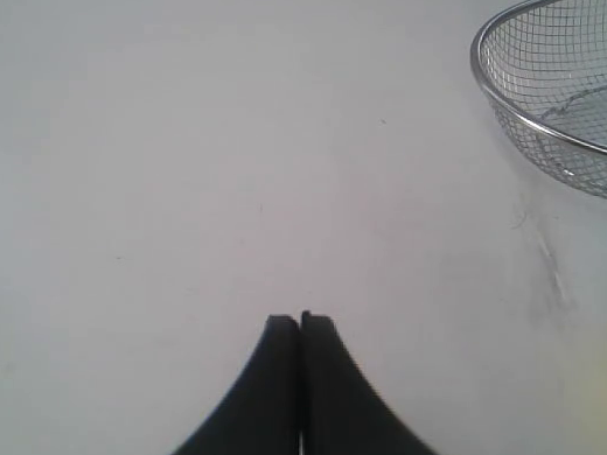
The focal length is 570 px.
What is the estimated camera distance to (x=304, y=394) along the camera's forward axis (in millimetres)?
90

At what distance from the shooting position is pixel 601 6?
17.06 inches

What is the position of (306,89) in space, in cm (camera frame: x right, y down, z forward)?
(0.2, -11.4, 46.9)

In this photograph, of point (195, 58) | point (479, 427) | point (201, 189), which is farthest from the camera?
point (195, 58)

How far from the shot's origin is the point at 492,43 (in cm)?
38.2

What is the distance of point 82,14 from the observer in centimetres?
60.0

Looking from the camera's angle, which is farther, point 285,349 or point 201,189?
point 201,189

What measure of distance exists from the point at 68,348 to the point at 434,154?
0.258 metres

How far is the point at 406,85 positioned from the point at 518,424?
294 millimetres

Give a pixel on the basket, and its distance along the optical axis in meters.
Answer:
[482, 67], 0.354 meters

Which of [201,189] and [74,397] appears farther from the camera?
[201,189]

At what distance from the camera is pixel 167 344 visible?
286 millimetres

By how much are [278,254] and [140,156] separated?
5.70 inches

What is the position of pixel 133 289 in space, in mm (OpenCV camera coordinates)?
(-93, 34, 314)

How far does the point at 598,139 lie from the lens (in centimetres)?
39.2

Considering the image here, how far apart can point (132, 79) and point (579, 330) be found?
0.392 metres

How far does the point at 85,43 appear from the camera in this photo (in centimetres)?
54.8

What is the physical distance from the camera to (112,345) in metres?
0.287
